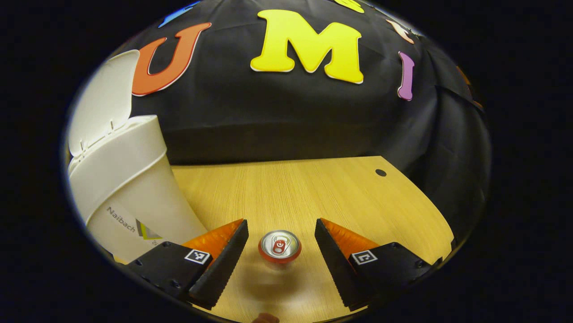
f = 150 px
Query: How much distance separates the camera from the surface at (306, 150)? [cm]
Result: 47.7 centimeters.
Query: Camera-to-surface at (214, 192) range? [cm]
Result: 34.7 centimeters.
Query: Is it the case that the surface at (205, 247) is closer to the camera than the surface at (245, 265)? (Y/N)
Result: Y.
